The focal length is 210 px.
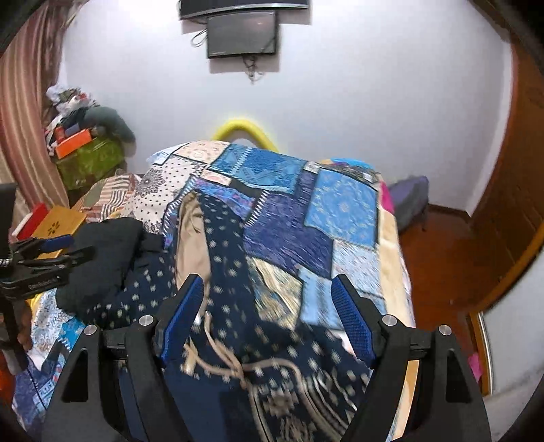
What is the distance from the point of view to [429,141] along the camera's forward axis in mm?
1050

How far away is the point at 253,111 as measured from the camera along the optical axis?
3.766ft

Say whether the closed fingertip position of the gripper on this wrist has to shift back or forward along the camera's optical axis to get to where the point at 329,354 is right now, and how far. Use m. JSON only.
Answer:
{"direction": "forward", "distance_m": 0.070}

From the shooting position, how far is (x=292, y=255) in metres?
0.375

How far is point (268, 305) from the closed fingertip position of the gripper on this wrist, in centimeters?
16.3

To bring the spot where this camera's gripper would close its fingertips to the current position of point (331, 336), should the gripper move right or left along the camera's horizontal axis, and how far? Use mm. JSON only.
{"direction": "right", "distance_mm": 76}

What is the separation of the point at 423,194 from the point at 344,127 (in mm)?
652

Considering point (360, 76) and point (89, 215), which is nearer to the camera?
point (89, 215)

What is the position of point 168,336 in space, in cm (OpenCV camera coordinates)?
(-3.7, 4.2, 6.5)

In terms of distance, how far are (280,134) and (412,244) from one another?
113.4 cm

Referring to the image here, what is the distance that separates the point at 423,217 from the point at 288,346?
60.18 inches

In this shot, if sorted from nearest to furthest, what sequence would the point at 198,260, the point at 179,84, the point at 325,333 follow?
1. the point at 325,333
2. the point at 198,260
3. the point at 179,84

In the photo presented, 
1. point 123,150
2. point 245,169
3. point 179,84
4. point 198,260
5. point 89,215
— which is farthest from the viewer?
point 123,150

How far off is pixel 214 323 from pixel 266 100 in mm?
1217

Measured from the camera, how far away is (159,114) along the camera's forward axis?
117.3 centimetres

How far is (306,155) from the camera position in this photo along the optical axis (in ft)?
4.281

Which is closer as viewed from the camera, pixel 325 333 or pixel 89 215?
pixel 325 333

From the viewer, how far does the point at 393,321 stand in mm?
67

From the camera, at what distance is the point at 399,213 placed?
1.110 metres

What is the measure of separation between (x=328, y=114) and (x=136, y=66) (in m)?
1.345

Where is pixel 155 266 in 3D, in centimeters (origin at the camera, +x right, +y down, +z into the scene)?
(-19.5, 7.4, 33.1)

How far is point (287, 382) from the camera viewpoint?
0.193 m

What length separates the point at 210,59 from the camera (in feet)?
3.036

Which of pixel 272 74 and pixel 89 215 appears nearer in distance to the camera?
pixel 89 215

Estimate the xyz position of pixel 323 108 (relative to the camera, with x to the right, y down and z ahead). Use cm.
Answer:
(34.7, -69.1, 108.1)

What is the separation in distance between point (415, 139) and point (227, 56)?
1.307 m

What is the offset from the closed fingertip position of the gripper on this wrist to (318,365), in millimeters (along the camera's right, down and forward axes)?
(60, 125, 67)
